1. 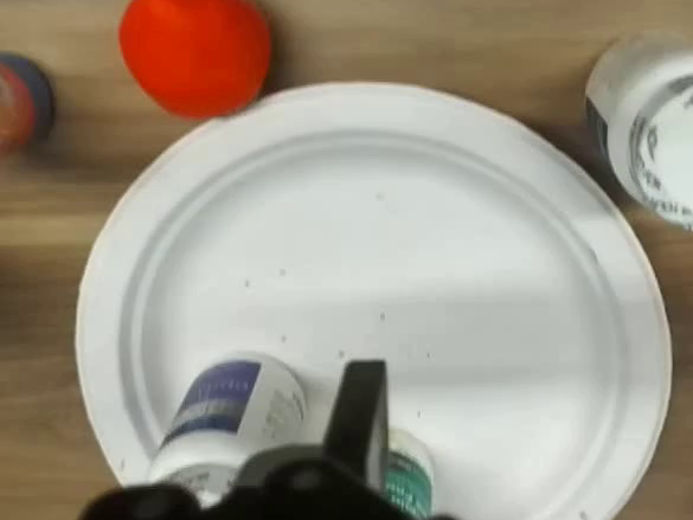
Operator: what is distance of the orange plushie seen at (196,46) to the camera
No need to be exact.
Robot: 27 centimeters
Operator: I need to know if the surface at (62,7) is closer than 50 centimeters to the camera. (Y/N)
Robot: Y
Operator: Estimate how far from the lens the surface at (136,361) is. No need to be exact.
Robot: 34 centimeters
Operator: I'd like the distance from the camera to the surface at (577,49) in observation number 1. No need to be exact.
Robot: 29 centimeters
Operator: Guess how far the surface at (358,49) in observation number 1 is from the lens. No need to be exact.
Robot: 30 centimeters
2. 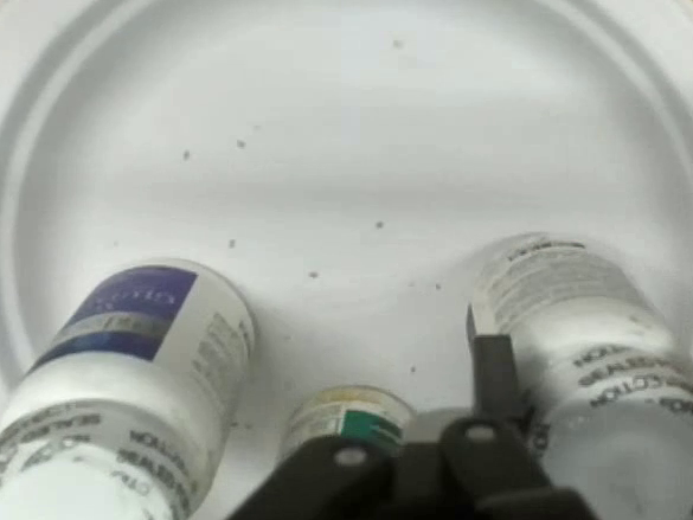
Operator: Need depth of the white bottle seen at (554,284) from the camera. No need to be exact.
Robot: 19 centimeters
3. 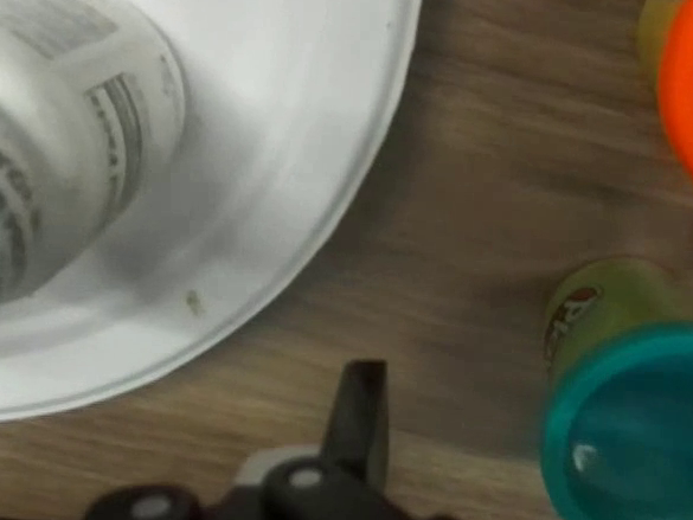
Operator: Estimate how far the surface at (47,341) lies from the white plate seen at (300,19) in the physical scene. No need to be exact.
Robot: 9 centimeters
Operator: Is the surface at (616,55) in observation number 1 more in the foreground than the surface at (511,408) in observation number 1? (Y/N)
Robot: Y
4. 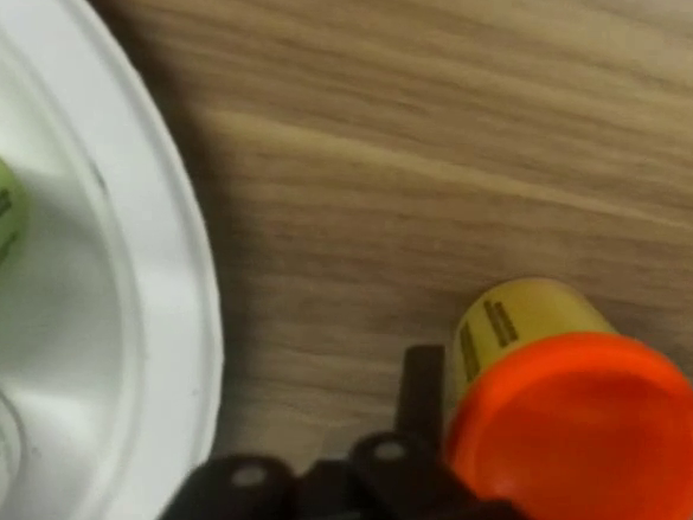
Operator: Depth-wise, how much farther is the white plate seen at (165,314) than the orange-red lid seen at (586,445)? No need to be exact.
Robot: 3 centimeters
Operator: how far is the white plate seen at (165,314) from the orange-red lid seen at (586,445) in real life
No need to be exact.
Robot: 9 centimeters
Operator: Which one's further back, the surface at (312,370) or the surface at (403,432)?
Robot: the surface at (312,370)
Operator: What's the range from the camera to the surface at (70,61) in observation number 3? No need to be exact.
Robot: 15 centimeters
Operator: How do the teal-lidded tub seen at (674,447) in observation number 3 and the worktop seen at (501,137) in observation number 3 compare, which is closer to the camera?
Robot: the teal-lidded tub
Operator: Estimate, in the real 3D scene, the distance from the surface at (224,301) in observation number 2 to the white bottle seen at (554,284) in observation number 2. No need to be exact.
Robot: 9 centimeters
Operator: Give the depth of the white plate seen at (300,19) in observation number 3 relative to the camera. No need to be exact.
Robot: 18 centimeters
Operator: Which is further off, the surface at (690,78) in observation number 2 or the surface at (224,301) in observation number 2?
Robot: the surface at (224,301) in observation number 2
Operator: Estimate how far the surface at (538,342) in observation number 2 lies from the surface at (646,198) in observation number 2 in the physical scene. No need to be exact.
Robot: 8 centimeters
